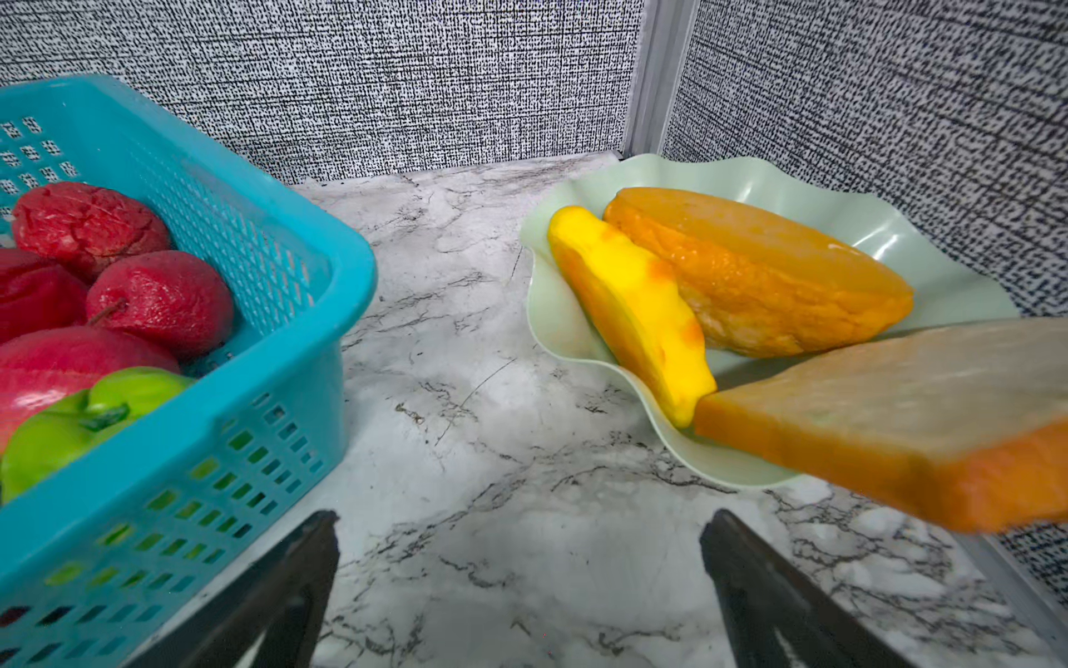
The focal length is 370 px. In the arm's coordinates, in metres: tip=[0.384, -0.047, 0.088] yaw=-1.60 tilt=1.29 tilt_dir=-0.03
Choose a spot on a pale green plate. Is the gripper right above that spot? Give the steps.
Pale green plate: at (554, 324)
Spot straight below the gripper: (527, 619)
Offset right in the image ≈ 0.014 m
Offset up in the image ≈ 0.100 m
Image right, in the arm's axes = (cos(yaw), sin(yaw)) = (cos(-1.60), sin(-1.60)) = (-0.029, -1.000)
Image up, in the arm's axes = (-sin(yaw), cos(yaw)) = (1.000, -0.029)
Move = offset right · image right + offset up · image up = 0.014 · (-0.029, -1.000) + 0.100 · (1.000, -0.029) = (0.100, -0.017) m
New position = tip + move = (0.384, -0.047) + (0.100, -0.017) = (0.484, -0.064) m
Distance to move = √(0.100² + (-0.017)²) = 0.101 m
Lined up (within 0.02 m)? 0.101 ≥ 0.02, so no
